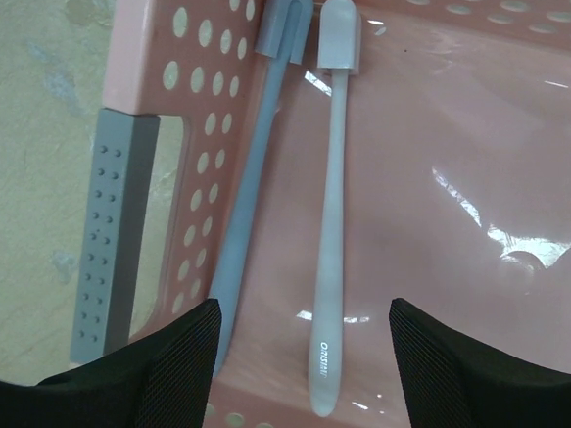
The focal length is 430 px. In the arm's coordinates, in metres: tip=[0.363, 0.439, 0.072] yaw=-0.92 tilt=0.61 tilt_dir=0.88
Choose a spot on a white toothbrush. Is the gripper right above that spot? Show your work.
White toothbrush: at (340, 22)
Going straight down, the gripper lands at: (321, 264)
Error right in the image ~ 0.009 m
Error up in the image ~ 0.098 m
Image right, in the arm's axes = (cos(yaw), sin(yaw)) = (cos(-0.92), sin(-0.92)) = (0.606, -0.796)
Image up, in the arm's axes = (-sin(yaw), cos(yaw)) = (0.796, 0.606)
Move = error right * image right + error up * image up = 0.009 * (0.606, -0.796) + 0.098 * (0.796, 0.606) = (0.083, 0.052) m
Target = tip + move = (0.363, 0.439) + (0.083, 0.052) = (0.446, 0.491) m
Distance to move = sqrt(0.083**2 + 0.052**2) = 0.098 m
Lined up (within 0.02 m)? 0.098 >= 0.02, so no
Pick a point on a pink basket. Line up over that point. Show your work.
Pink basket: at (534, 154)
Going straight down, the gripper lands at: (321, 264)
Error right in the image ~ 0.088 m
Error up in the image ~ 0.048 m
Image right, in the arm's axes = (cos(yaw), sin(yaw)) = (cos(-0.92), sin(-0.92)) = (0.606, -0.796)
Image up, in the arm's axes = (-sin(yaw), cos(yaw)) = (0.796, 0.606)
Move = error right * image right + error up * image up = 0.088 * (0.606, -0.796) + 0.048 * (0.796, 0.606) = (0.092, -0.041) m
Target = tip + move = (0.363, 0.439) + (0.092, -0.041) = (0.455, 0.398) m
Distance to move = sqrt(0.092**2 + (-0.041)**2) = 0.101 m
Lined up before moving (within 0.02 m)? 0.101 >= 0.02, so no
